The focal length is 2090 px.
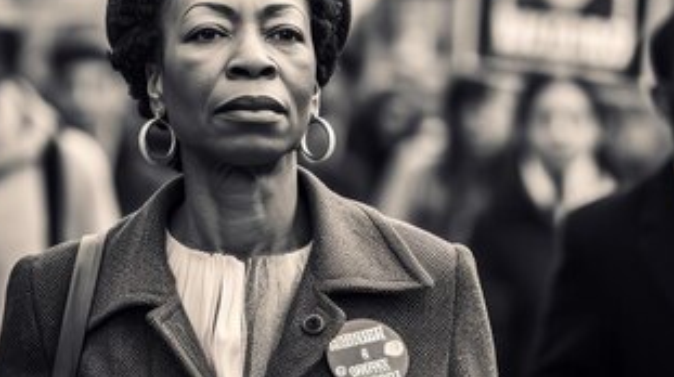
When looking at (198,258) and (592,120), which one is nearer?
(198,258)

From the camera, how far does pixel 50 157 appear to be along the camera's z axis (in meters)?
6.82

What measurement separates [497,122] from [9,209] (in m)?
4.39

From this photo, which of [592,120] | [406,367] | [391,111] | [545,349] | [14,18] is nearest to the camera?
[406,367]

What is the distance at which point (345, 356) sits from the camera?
3403 millimetres

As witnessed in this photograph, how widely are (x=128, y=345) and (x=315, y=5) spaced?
653mm

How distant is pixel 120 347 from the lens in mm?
3465

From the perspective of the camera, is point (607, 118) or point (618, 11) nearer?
point (618, 11)

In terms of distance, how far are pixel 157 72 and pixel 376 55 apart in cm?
2649

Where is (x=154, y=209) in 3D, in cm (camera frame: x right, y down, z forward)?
(-32, 4, 367)

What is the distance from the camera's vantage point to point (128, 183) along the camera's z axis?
8.98m

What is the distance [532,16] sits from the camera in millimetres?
9911

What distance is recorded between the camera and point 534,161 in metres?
8.71

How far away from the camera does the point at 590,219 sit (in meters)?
5.77

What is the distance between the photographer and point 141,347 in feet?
11.4

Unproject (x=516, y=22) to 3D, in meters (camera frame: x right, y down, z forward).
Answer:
(0.85, -0.78, 9.92)

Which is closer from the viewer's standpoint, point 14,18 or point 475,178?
point 14,18

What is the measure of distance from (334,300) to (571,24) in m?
6.41

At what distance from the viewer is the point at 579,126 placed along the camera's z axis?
29.5ft

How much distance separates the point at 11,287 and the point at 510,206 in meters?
5.00

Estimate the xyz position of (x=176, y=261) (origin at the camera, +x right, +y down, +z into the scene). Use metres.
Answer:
(-0.28, 0.13, 3.61)

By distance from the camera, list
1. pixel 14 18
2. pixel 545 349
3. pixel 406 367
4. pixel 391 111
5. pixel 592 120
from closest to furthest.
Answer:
pixel 406 367 < pixel 545 349 < pixel 14 18 < pixel 592 120 < pixel 391 111

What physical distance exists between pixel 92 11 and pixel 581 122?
19.0 feet
